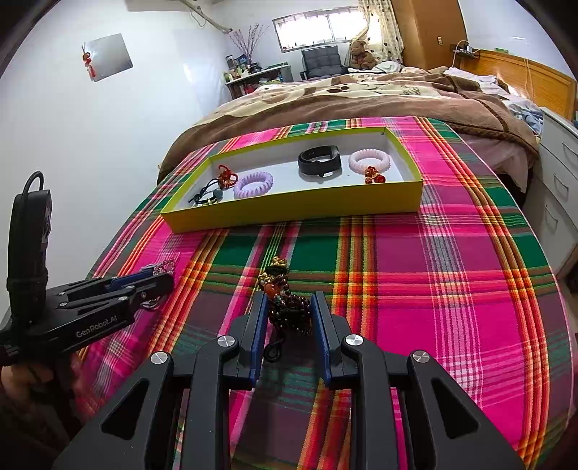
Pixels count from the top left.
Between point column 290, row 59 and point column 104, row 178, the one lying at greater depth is point column 290, row 59.
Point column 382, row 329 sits 12.0 cm from the camera.
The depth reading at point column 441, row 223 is 16.2 cm.
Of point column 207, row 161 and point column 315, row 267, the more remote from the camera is point column 207, row 161.
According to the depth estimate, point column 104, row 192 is 106.9 cm from the camera.
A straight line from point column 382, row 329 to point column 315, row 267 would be 6.9 cm long.
